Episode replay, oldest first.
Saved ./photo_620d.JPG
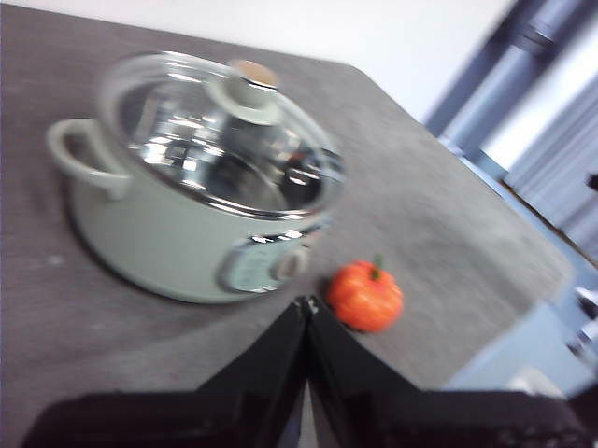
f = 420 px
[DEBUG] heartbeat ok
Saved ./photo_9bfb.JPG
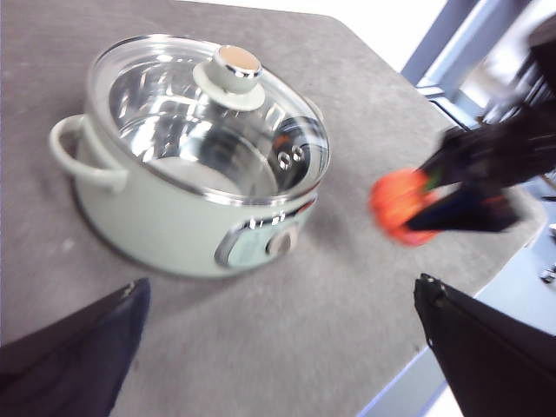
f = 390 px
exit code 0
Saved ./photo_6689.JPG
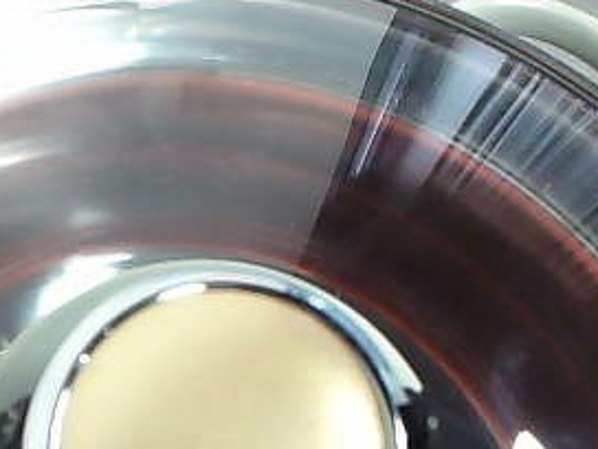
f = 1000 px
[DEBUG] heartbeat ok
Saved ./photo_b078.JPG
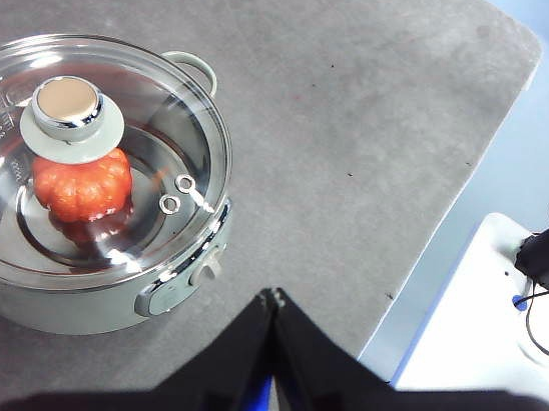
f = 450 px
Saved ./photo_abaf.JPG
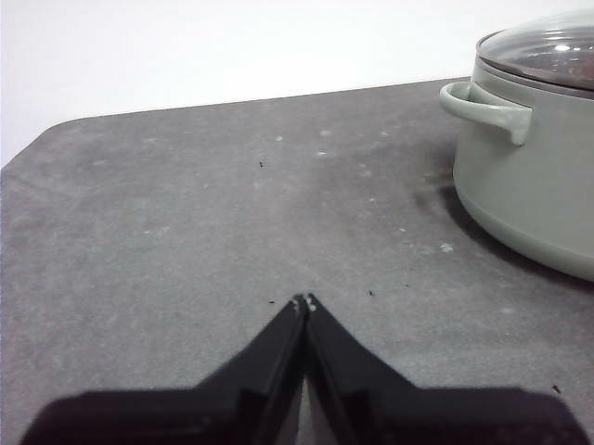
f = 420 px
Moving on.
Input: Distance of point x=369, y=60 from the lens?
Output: 29.8 inches
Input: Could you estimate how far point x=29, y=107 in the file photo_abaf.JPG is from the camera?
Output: 28.4 inches
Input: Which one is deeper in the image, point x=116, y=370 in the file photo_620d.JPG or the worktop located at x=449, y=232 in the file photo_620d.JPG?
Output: the worktop located at x=449, y=232 in the file photo_620d.JPG
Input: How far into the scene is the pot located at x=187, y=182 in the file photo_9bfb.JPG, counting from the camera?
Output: 12.2 inches
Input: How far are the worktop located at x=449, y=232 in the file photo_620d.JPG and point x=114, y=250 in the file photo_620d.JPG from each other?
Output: 22.4 inches
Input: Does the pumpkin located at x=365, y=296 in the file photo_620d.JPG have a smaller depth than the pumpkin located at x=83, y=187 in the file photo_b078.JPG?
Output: nope
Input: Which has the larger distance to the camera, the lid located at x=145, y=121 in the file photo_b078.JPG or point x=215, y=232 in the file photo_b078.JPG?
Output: the lid located at x=145, y=121 in the file photo_b078.JPG
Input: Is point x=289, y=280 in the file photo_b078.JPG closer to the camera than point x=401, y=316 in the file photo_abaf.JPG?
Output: nope
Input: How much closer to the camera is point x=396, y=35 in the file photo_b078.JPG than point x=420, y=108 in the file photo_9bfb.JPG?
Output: 9.6 inches
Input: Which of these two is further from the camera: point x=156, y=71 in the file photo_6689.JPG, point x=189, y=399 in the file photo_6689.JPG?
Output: point x=156, y=71 in the file photo_6689.JPG
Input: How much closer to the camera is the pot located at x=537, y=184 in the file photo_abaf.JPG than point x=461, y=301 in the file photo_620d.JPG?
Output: 13.4 inches
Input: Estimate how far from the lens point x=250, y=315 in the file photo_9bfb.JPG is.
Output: 16.4 inches
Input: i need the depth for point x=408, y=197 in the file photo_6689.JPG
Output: 9.0 inches
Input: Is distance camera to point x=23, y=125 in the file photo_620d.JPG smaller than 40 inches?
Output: yep
